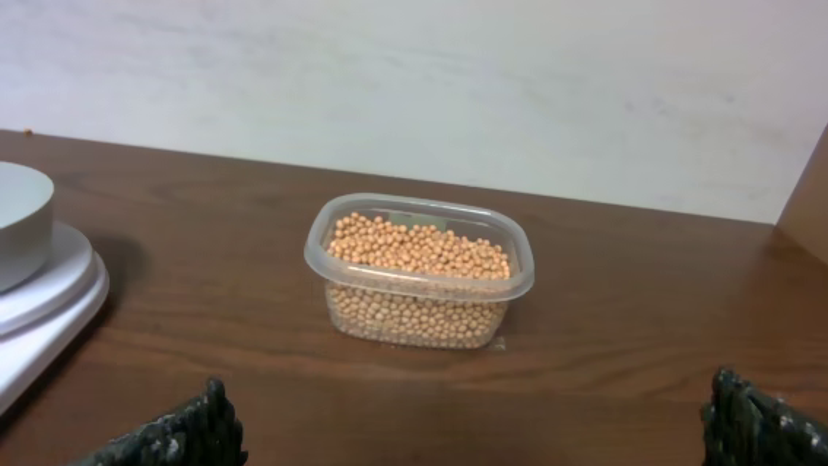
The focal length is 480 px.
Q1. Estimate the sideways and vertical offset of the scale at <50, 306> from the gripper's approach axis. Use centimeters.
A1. It's 24.8 cm left and 7.1 cm down.

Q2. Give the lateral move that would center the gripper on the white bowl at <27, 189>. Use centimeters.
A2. Close to 28.3 cm left.

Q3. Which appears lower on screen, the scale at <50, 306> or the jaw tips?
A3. In the frame, the jaw tips appear lower than the scale at <50, 306>.

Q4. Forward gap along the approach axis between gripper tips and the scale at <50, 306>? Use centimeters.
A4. About 17.1 cm.

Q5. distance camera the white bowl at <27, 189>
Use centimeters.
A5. The depth is 30.3 cm.

